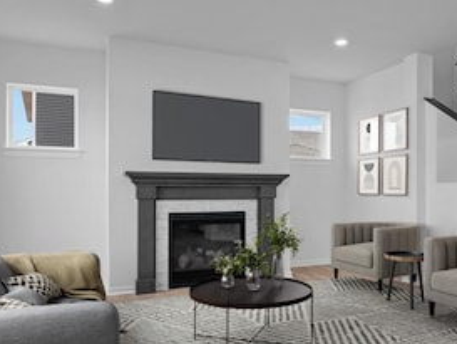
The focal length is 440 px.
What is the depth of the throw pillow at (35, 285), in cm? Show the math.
Edge pixels: (8, 278), (61, 294)
Actual size ≈ 36.8 cm
Size in pixels = √((61 - 8)² + (294 - 278)²) = 55 px
Depth = focal length × actual size / size in pixels = 440 × 36.8 / 55 = 294.4 cm
